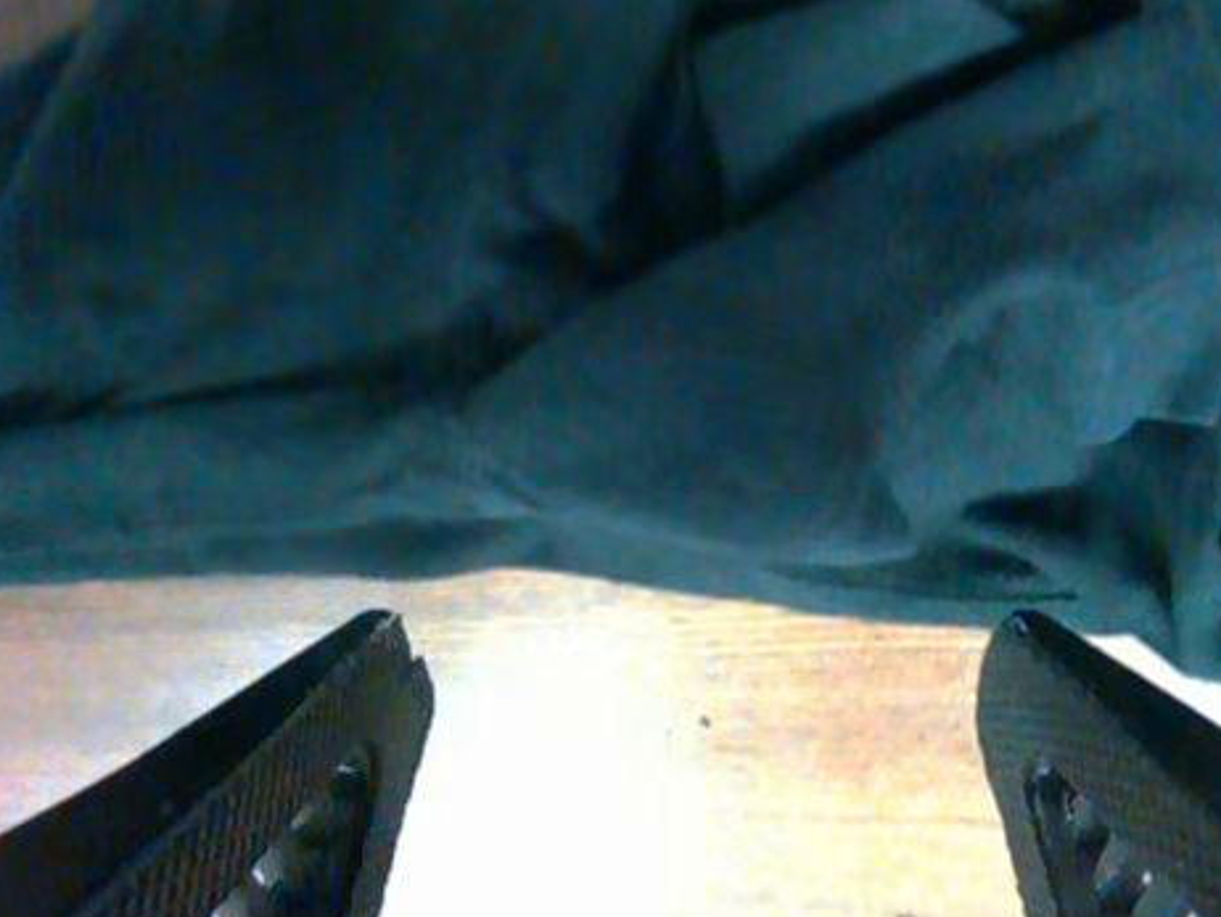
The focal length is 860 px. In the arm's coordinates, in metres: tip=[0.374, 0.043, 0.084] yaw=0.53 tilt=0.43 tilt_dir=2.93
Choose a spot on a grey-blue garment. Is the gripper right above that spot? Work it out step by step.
Grey-blue garment: at (656, 247)
Spot straight below the gripper: (834, 567)
Offset right in the picture ≈ -0.036 m
Offset up in the picture ≈ 0.064 m
Picture right, in the arm's axes = (cos(yaw), sin(yaw)) = (cos(0.53), sin(0.53)) = (0.863, 0.506)
Picture up, in the arm's axes = (-sin(yaw), cos(yaw)) = (-0.506, 0.863)
Move = offset right × picture right + offset up × picture up = -0.036 × (0.863, 0.506) + 0.064 × (-0.506, 0.863) = (-0.063, 0.037) m
Goal = tip + move = (0.374, 0.043) + (-0.063, 0.037) = (0.311, 0.080) m
Distance to move = √((-0.063)² + 0.037²) = 0.073 m
Lined up (within 0.02 m)? 0.073 ≥ 0.02, so no
